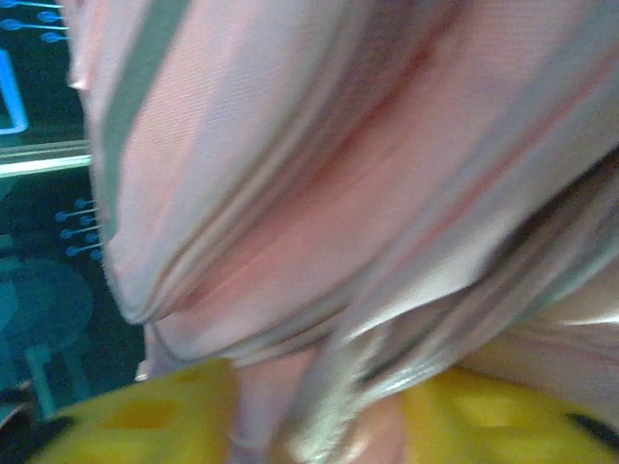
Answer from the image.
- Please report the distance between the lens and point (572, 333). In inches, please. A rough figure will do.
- 3 inches.
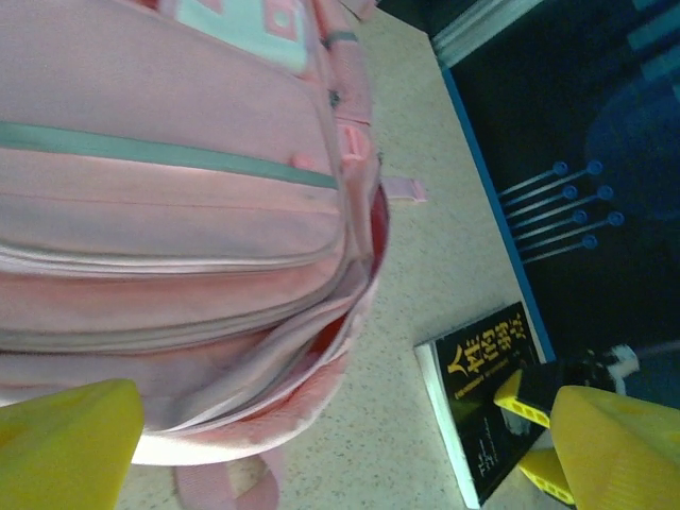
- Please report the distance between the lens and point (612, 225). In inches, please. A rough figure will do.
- 21 inches.
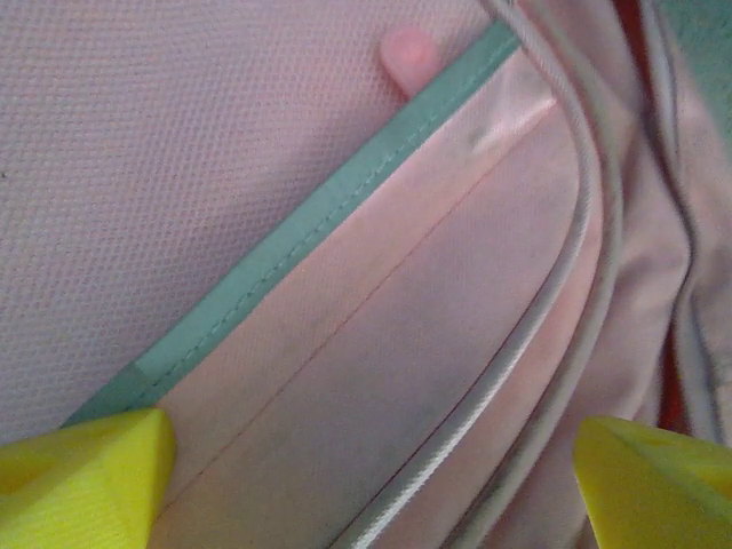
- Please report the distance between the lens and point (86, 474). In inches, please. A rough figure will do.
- 3 inches.
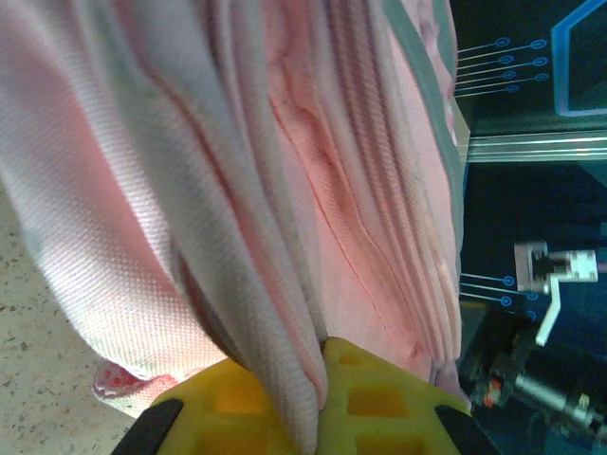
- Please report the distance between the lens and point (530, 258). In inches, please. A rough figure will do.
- 11 inches.
